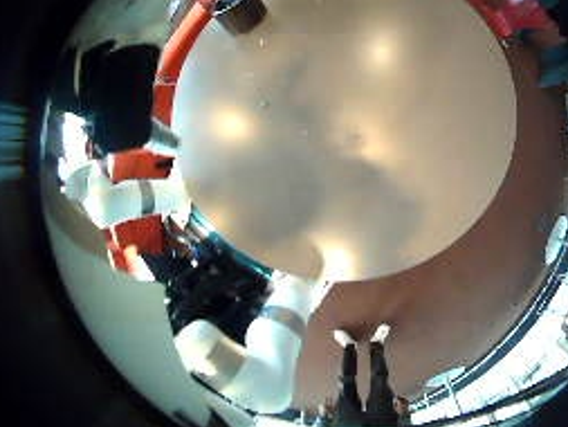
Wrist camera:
farther item, the spot at 218,212 vs the spot at 364,180 - The spot at 218,212
farther item, the spot at 230,203 vs the spot at 272,84 - The spot at 230,203
farther item, the spot at 333,264 vs the spot at 342,158 - The spot at 333,264
